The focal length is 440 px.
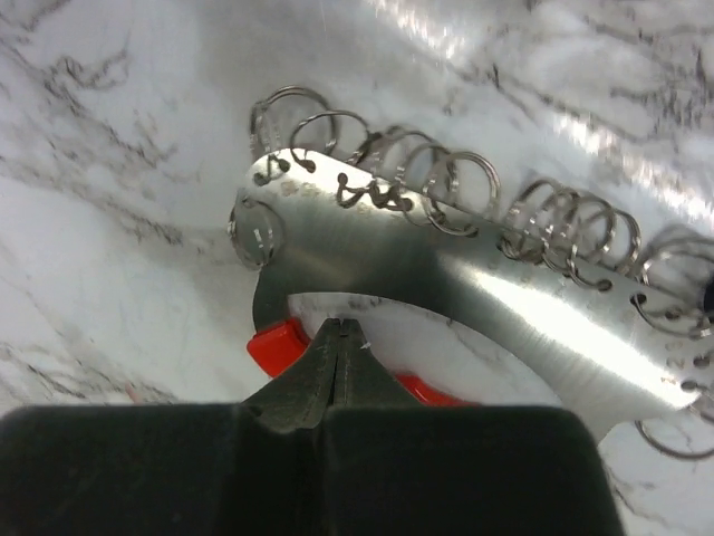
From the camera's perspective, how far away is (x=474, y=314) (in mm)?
138

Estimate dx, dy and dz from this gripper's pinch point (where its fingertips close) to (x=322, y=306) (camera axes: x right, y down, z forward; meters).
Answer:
(-0.007, -0.007, 0.002)

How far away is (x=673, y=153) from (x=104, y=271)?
0.631 feet

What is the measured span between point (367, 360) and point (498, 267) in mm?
52

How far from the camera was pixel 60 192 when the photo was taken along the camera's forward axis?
16.1 centimetres

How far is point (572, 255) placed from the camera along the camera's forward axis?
0.411ft

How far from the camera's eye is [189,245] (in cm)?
15.6

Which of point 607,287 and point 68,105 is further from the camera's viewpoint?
point 68,105

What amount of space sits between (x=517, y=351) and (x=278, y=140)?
0.328ft

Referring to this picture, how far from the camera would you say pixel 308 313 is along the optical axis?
153 millimetres

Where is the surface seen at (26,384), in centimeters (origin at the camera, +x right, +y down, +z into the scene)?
(-15.7, 5.4, 20.4)

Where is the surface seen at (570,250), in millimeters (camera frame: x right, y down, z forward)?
(60, -6, 125)

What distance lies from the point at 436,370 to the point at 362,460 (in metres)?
0.123

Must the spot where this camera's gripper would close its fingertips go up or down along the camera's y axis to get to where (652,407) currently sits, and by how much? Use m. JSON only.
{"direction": "down", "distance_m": 0.023}

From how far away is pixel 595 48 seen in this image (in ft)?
0.355

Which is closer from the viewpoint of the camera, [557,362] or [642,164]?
[642,164]

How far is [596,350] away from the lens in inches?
5.20

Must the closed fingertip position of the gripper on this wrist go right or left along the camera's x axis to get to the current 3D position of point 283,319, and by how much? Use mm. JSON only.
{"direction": "left", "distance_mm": 21}

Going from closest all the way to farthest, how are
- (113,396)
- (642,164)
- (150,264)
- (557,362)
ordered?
1. (642,164)
2. (557,362)
3. (150,264)
4. (113,396)

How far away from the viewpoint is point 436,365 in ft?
0.490

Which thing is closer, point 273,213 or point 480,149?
point 480,149

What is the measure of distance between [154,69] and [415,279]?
4.15 inches

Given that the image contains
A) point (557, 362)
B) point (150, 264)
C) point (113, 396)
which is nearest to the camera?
point (557, 362)

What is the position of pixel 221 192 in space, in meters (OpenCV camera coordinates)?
(-0.046, -0.026, 0.146)

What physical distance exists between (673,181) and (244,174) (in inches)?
4.85

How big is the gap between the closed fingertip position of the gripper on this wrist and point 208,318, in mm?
54

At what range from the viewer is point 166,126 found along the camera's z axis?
14.2 centimetres
